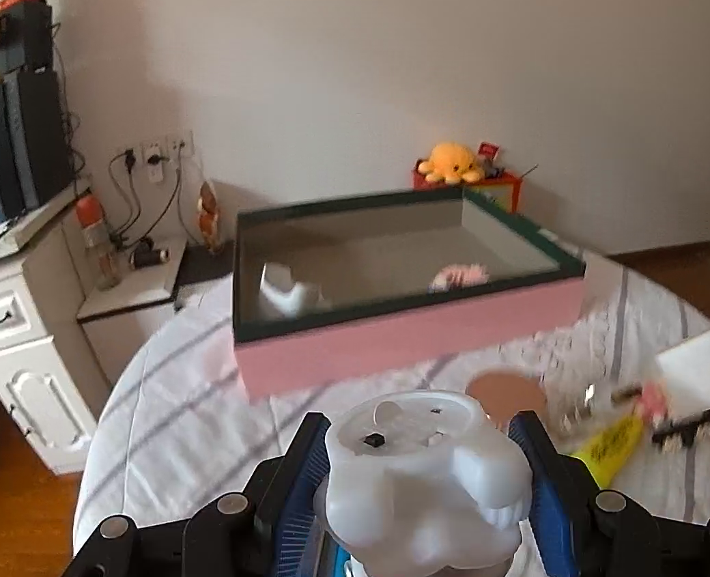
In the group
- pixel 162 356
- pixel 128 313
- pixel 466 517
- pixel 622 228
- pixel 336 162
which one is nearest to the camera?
pixel 466 517

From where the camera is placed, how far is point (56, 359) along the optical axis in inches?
32.86

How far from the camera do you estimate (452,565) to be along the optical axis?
0.253 feet

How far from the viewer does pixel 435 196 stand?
50.0 cm

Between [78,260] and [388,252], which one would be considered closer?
[388,252]

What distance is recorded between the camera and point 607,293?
36.8 cm

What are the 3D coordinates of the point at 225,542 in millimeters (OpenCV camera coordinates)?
(-25, 44, 63)

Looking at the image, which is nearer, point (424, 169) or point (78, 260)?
point (78, 260)

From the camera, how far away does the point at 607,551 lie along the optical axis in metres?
0.053

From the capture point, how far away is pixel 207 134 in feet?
3.966

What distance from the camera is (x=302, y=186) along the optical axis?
136.9cm

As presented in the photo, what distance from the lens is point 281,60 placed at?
3.812ft

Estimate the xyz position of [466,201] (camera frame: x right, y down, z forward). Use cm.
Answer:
(13.6, -11.0, 50.3)

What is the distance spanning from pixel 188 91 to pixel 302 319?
1172 mm

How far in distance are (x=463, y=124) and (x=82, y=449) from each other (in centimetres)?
163.0

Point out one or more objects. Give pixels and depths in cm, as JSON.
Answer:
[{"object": "yellow tube", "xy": [610, 448], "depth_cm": 19.4}]

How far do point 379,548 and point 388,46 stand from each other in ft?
4.656

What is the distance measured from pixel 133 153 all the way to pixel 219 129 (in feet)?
0.957
